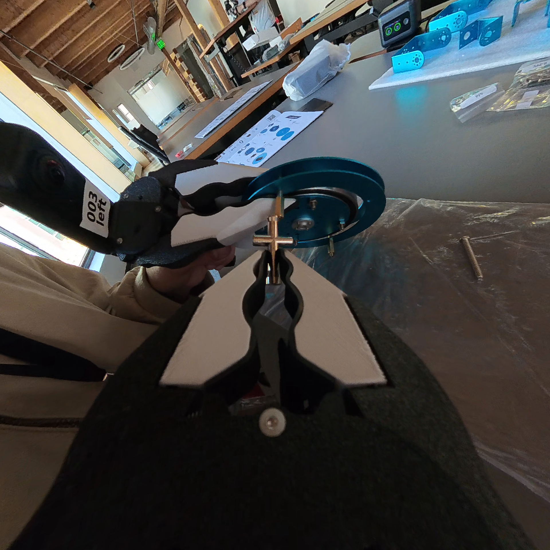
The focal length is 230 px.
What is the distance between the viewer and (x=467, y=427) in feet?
0.392

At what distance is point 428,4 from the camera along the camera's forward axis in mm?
1518

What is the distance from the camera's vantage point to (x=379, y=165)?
29.0 cm

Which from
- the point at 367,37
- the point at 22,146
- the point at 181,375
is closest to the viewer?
the point at 181,375

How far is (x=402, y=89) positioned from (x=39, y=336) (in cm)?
57.5

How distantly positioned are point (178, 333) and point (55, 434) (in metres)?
0.183

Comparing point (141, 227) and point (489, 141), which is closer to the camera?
point (141, 227)

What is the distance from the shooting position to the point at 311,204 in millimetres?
172

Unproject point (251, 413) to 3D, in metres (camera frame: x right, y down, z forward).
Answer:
(-0.020, 0.116, 0.193)

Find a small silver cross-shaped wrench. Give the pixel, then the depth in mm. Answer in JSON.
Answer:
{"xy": [273, 235], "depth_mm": 151}

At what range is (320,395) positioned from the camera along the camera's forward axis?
71 mm

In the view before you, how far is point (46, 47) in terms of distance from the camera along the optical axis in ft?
14.813

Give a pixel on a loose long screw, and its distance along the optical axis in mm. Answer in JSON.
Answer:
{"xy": [471, 257], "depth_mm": 166}

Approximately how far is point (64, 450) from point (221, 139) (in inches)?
47.23

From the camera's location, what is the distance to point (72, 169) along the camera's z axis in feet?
0.530

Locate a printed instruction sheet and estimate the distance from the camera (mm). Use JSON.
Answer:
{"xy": [267, 134], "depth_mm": 601}

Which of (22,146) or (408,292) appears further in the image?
(408,292)

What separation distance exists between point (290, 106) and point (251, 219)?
0.670 meters

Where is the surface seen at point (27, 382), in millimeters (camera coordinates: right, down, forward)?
(-197, 86, 184)

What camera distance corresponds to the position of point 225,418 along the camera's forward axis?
52 mm
